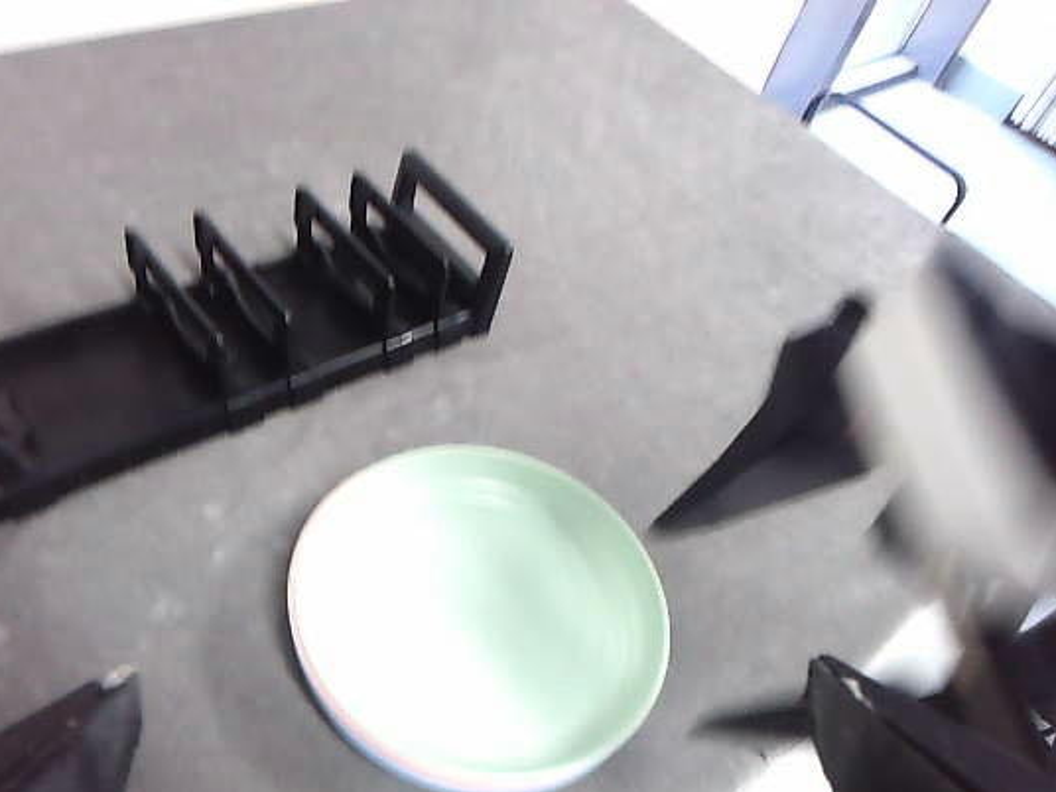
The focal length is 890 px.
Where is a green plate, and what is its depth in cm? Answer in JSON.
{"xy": [477, 609], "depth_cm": 51.3}
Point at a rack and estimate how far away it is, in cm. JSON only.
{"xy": [186, 355], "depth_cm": 57.4}
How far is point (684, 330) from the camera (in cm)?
72.4
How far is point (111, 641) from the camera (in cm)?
45.6
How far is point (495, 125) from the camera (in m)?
0.85
